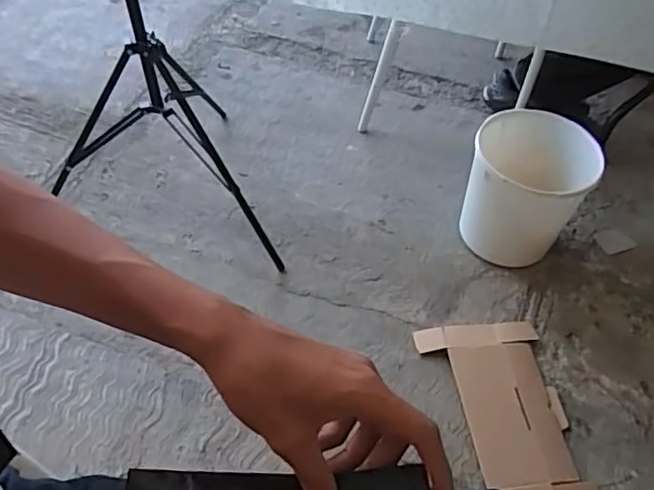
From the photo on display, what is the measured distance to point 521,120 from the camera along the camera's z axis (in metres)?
1.196

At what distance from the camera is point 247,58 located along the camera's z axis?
67.72 inches

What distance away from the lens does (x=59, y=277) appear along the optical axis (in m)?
0.387

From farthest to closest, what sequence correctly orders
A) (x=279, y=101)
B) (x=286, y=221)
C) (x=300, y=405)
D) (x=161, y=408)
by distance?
(x=279, y=101), (x=286, y=221), (x=161, y=408), (x=300, y=405)

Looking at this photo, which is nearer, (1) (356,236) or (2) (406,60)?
(1) (356,236)

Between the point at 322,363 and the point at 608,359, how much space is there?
3.124 feet

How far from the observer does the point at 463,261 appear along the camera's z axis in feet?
4.138

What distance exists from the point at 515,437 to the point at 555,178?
1.626 feet

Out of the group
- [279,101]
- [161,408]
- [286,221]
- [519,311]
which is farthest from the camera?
[279,101]

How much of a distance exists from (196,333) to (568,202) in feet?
2.987

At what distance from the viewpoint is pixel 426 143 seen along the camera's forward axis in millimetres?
1524

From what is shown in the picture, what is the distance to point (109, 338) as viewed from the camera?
3.620ft

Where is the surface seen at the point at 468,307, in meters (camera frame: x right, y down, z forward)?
(0.284, 0.125, 1.193)

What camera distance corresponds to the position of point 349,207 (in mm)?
1351

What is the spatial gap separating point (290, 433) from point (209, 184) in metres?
1.040

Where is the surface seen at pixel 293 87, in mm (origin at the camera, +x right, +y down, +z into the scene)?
(-92, -436, 1641)

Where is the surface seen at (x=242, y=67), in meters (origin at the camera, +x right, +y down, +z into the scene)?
(-0.241, -0.504, 1.687)

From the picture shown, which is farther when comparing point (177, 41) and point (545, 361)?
point (177, 41)

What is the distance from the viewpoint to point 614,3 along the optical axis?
35.82 inches

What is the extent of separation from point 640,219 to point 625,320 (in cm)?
33.7

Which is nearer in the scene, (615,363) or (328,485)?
(328,485)

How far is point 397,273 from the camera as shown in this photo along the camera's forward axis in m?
1.238

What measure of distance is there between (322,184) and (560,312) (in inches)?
23.27
